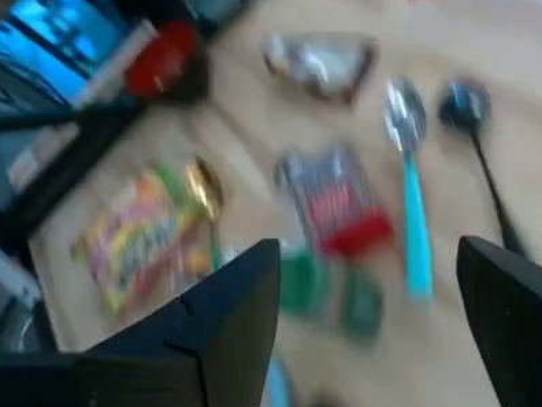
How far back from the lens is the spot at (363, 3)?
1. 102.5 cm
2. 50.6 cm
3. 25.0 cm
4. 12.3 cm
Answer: 2
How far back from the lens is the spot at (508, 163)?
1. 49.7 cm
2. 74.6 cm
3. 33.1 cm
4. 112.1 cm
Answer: 3
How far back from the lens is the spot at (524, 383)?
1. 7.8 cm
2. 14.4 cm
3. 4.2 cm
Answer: 1
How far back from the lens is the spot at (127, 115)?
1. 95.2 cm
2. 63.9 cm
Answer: 2
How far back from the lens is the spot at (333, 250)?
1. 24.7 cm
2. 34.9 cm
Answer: 2
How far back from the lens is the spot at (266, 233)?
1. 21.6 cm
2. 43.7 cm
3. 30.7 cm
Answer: 2
